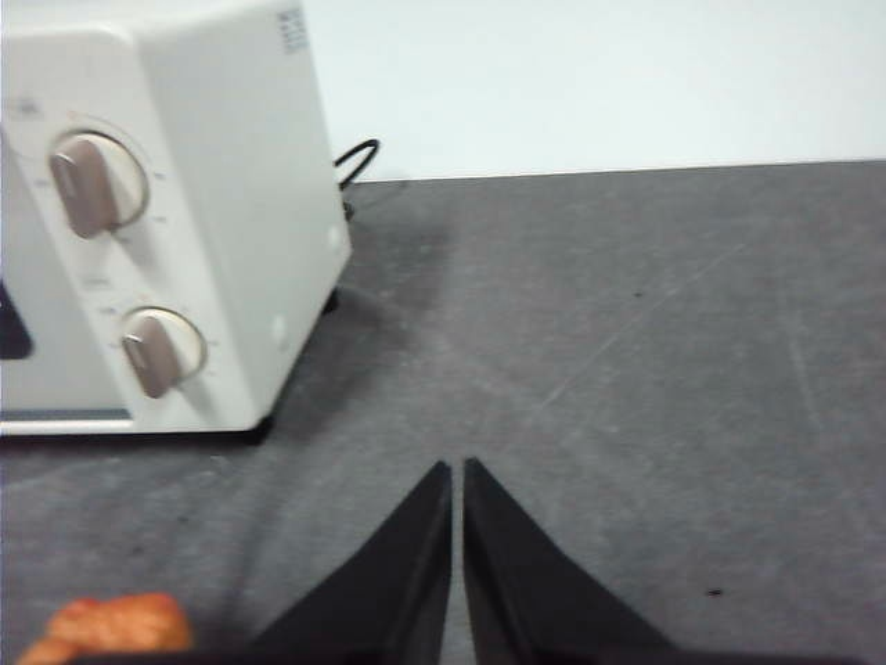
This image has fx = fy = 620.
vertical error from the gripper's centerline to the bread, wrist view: 96 mm down
